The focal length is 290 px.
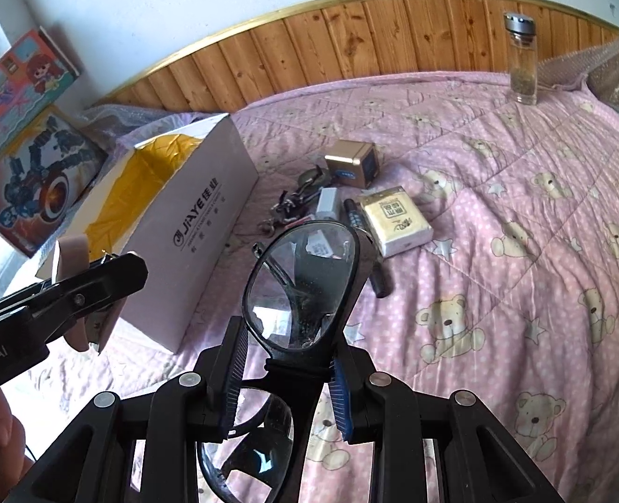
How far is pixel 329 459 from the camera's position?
178mm

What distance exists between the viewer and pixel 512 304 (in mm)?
212

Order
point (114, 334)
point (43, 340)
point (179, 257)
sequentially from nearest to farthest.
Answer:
point (43, 340) < point (179, 257) < point (114, 334)

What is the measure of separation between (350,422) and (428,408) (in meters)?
0.024

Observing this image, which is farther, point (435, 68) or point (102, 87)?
point (102, 87)

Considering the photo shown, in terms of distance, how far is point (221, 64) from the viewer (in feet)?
2.005

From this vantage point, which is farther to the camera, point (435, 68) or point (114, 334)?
point (435, 68)

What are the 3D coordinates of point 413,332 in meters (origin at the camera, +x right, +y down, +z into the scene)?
(0.090, 0.068, 0.230)

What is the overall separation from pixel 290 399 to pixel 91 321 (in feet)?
0.343

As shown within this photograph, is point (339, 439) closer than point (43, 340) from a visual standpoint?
No

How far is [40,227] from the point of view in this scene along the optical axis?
582mm

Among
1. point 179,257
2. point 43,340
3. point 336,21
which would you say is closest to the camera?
point 43,340

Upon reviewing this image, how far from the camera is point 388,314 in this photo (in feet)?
0.813

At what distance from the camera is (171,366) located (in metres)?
0.269

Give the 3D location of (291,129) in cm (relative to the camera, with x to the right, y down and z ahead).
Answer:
(-3.1, -24.0, 53.5)

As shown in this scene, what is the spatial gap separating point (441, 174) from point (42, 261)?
89.6cm

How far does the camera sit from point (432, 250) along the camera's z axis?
0.275 m

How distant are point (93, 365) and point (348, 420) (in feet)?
1.282

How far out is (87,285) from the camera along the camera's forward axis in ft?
0.306

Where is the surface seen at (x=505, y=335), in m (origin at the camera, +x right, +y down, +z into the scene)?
(0.168, 0.070, 0.198)

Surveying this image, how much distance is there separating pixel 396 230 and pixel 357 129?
0.269 m

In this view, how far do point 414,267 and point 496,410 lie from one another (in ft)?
0.510

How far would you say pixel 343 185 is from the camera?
1.254 feet
